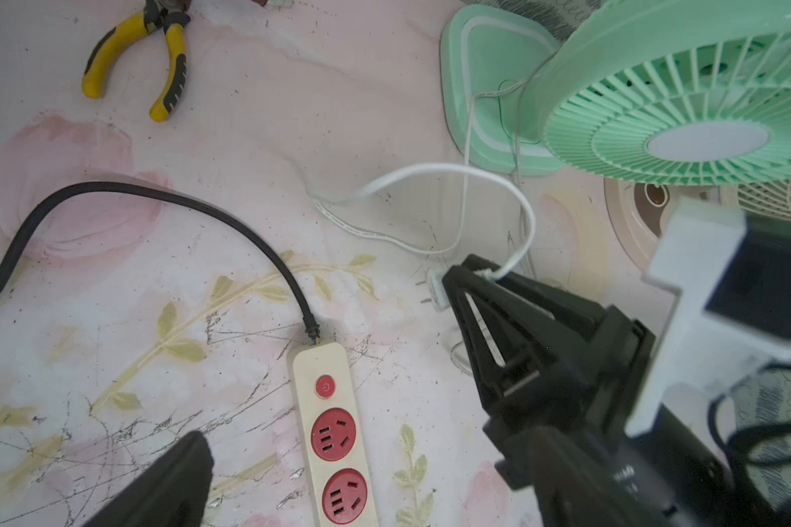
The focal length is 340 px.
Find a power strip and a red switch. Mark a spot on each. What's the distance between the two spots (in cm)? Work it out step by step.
Power strip: at (332, 439), depth: about 26.8 cm
Red switch: at (325, 383), depth: about 27.0 cm
Difference across the image: about 4.2 cm
Depth difference = 27.0 - 26.8 = 0.2 cm
Distance = sqrt(difference across the image^2 + depth difference^2) = sqrt(4.2^2 + 0.2^2) = 4.2 cm
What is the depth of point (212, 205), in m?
0.29
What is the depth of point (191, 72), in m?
0.30
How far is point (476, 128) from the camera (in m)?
0.38
